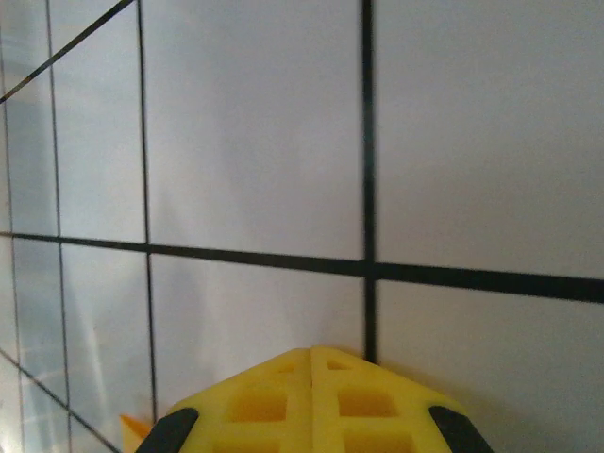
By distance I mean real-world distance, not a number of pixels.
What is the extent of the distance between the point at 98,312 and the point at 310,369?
14.6 cm

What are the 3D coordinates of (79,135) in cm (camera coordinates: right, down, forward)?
(-11.1, -4.8, 18.5)

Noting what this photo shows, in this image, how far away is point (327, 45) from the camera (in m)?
0.089

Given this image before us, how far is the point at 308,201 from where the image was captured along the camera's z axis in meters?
0.096

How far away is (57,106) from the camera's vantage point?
0.666 ft

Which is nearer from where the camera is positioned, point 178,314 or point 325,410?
point 325,410

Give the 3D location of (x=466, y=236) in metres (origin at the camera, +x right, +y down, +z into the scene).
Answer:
(0.032, 0.001, 0.071)

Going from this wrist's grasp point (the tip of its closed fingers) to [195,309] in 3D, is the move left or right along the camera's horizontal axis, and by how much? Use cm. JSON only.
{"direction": "left", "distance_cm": 3.9}

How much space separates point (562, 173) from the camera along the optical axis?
2.42 inches

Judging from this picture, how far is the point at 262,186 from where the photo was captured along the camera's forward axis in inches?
4.16

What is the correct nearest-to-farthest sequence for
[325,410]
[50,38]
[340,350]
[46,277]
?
[325,410]
[340,350]
[50,38]
[46,277]

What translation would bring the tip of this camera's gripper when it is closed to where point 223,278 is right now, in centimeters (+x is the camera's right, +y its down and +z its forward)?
(-2.7, -1.9, 2.6)

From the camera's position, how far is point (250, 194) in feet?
0.357

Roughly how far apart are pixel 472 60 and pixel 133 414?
182 millimetres

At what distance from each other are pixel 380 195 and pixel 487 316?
3.2 centimetres

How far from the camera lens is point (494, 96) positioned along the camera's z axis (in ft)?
0.220

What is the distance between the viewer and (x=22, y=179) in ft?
0.825

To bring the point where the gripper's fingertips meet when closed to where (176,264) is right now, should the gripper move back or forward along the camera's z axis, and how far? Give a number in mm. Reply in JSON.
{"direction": "forward", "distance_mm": 43}

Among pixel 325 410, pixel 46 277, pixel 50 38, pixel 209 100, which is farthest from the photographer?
pixel 46 277

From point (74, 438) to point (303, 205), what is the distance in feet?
0.712

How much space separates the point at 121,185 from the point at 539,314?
15.6cm

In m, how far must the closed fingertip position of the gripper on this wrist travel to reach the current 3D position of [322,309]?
0.015

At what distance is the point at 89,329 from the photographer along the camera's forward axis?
19.0cm

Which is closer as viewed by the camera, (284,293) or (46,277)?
(284,293)

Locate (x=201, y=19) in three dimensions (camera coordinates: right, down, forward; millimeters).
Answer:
(-32, -68, 119)

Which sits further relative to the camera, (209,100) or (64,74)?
(64,74)

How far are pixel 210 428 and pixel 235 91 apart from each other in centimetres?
9.0
